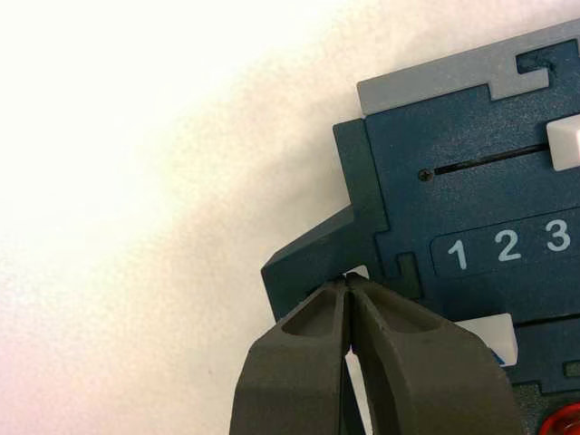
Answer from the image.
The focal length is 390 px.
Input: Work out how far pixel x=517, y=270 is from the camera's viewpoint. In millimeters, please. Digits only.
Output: 132
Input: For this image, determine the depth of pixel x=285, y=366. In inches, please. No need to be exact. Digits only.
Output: 3
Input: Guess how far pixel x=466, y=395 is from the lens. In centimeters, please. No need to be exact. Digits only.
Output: 7
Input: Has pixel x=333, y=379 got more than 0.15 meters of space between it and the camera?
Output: No
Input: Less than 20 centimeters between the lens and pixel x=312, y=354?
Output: Yes
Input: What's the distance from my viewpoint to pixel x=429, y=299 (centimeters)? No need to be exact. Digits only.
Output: 14
